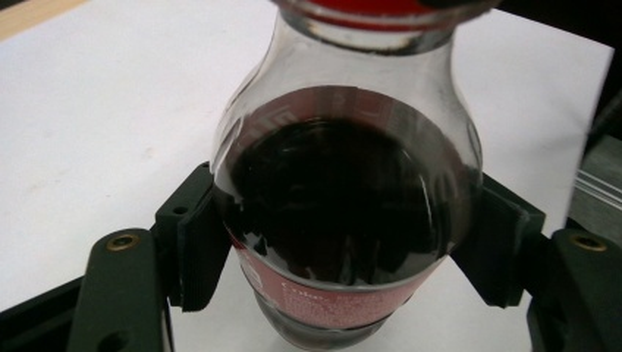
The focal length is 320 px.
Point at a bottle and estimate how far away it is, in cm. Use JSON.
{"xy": [346, 157], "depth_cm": 6.5}
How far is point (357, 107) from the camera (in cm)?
6.3
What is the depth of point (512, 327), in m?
0.186
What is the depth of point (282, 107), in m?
0.067
